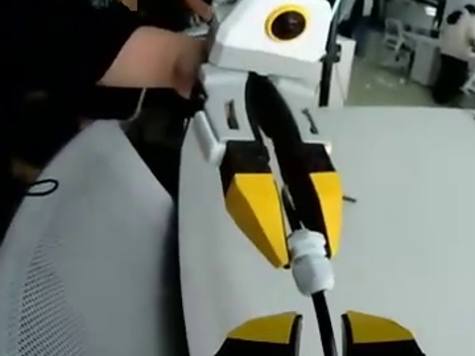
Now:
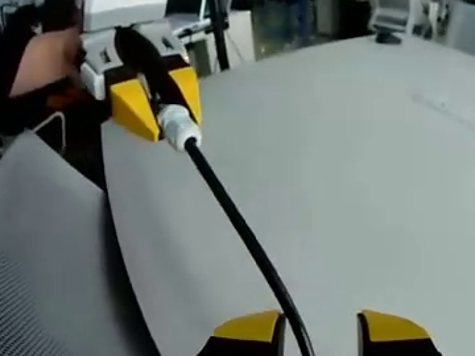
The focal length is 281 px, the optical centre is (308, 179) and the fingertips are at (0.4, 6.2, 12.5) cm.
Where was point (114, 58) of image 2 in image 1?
[242, 125]
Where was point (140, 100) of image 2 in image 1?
[270, 208]
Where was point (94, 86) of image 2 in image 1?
[210, 153]
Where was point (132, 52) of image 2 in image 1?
[267, 124]
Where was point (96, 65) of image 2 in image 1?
[218, 125]
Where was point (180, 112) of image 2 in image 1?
[316, 245]
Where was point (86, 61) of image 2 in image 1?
[205, 110]
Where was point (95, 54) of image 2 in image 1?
[219, 105]
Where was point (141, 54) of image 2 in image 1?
[278, 132]
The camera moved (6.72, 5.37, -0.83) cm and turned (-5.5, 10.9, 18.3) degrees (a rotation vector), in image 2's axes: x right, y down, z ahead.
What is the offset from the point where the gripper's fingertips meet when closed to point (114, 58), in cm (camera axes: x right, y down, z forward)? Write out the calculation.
Match in image 1: (242, 125)
Lens distortion: too large to triangulate
Depth: about 15.2 cm
Right of the camera: about -14.0 cm
Down from the camera: about -8.7 cm
Offset = (right, down, depth) - fingertips = (-14.0, -8.7, 15.2) - (0.4, 6.2, 12.5) = (-14.4, -14.9, 2.7) cm
If I closed now, would that point be between the fingertips? no
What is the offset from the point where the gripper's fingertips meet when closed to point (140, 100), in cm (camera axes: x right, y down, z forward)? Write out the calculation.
Match in image 1: (270, 208)
Lens distortion: too large to triangulate
Depth: about 14.3 cm
Right of the camera: about -10.2 cm
Down from the camera: about -4.8 cm
Offset = (right, down, depth) - fingertips = (-10.2, -4.8, 14.3) - (0.4, 6.2, 12.5) = (-10.6, -11.0, 1.8) cm
If I closed now, would that point be between the fingertips? no
